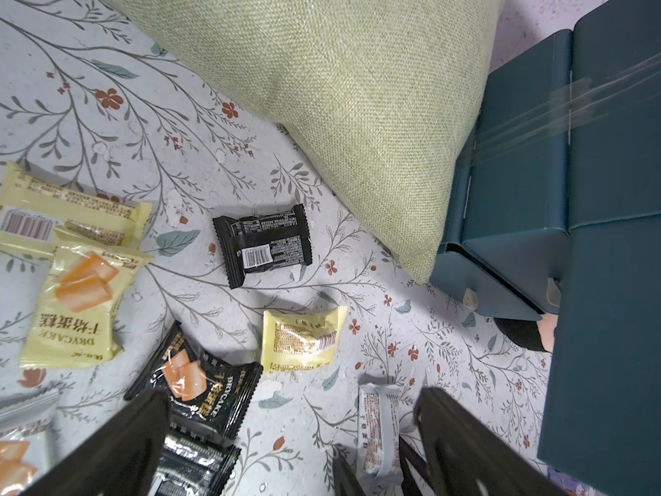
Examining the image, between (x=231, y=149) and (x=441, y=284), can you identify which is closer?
(x=231, y=149)

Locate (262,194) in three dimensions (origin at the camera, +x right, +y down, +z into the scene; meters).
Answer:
(-0.064, -0.045, 0.245)

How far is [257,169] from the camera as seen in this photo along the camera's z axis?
0.245 m

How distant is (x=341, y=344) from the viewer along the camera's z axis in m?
0.278

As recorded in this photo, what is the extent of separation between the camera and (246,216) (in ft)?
0.723

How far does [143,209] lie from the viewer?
0.578 feet

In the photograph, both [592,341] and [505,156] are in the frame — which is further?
[505,156]

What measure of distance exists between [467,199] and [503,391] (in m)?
0.312

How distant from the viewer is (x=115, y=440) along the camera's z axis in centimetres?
6.5

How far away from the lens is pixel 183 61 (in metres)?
0.178

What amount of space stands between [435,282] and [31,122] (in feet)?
1.291

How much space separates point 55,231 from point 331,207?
8.60 inches

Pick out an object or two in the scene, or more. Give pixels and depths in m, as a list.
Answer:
- cushion (351,108): 0.176 m
- black packet (264,245): 0.223 m

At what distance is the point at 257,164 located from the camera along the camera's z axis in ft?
0.804

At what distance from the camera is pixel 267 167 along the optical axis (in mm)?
251

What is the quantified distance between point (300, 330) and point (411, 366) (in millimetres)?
177

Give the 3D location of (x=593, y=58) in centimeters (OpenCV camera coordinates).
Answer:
(20.8, -14.2, 24.7)

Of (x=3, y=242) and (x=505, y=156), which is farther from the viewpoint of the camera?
(x=505, y=156)
